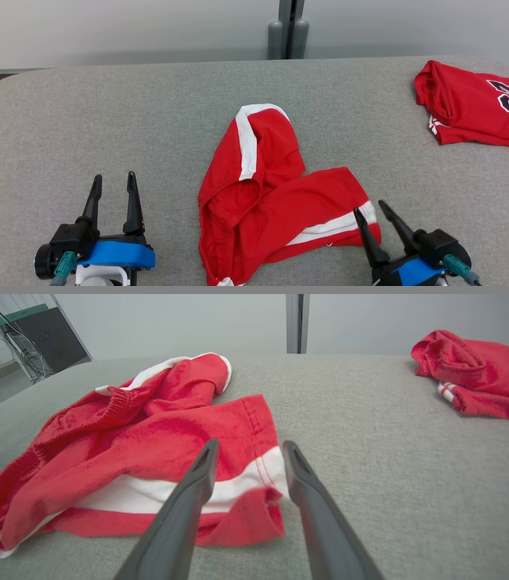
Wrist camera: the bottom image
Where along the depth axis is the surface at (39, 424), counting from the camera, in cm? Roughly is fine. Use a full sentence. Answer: Looking through the camera, the surface at (39, 424) is about 26 centimetres away.
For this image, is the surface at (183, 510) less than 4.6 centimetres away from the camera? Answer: no
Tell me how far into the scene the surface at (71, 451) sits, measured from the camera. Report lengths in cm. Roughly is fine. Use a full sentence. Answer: The camera is separated from the surface at (71, 451) by 17 centimetres.
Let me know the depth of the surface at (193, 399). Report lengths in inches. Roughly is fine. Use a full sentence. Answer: The surface at (193, 399) appears at a camera distance of 8 inches.
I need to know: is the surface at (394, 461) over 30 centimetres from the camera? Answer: no
